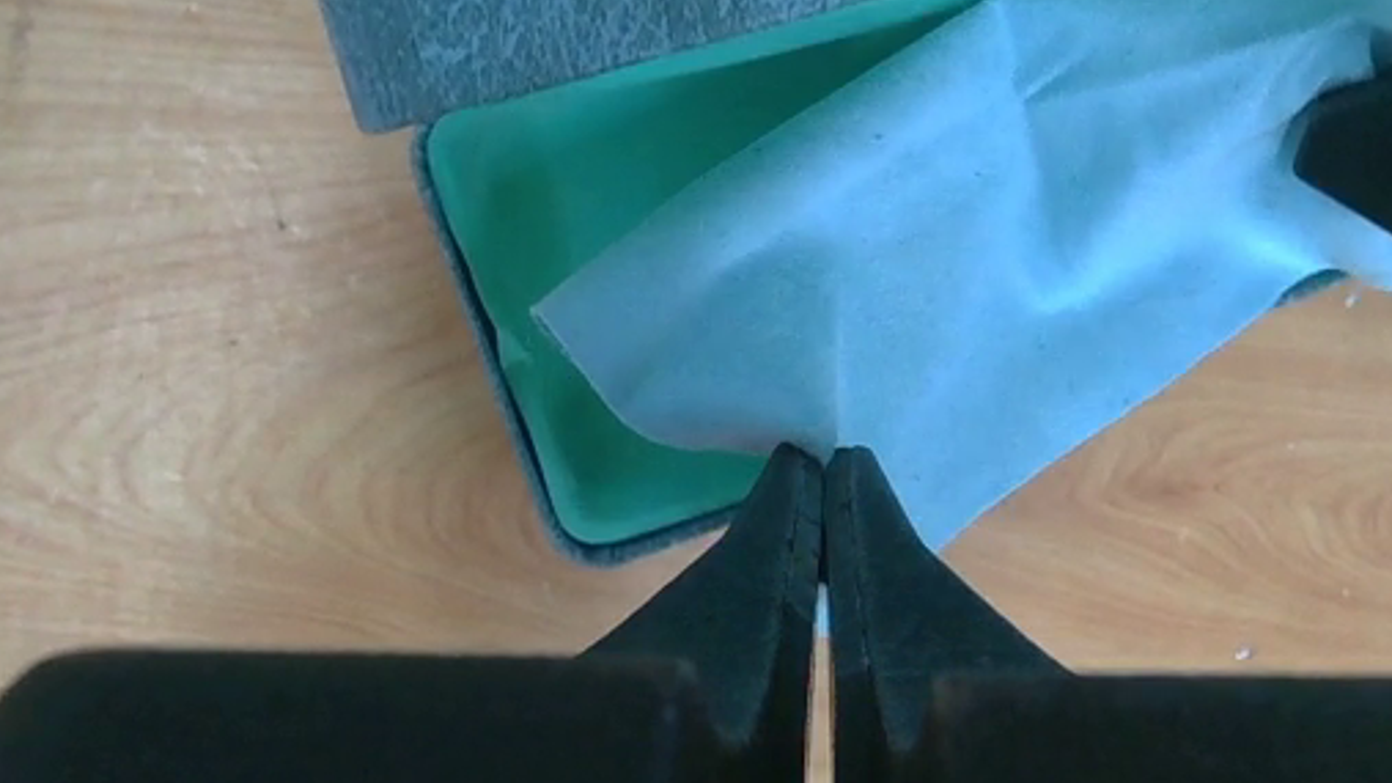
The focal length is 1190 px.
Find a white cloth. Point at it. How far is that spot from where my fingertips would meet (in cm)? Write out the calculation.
Where the fingertips would meet: at (828, 468), depth ≈ 14.9 cm
White cloth: at (987, 245), depth ≈ 15.6 cm
Forward = object depth − fingertip depth = 15.6 − 14.9 = 0.7 cm
Right of the fingertips ≈ 2.1 cm
Down from the fingertips ≈ -2.8 cm
Distance = √(forward² + right² + down²) = √(0.7² + 2.1² + (-2.8)²) = 3.6 cm
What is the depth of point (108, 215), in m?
0.149
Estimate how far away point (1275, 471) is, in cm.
21.8
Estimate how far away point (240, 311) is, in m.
0.156
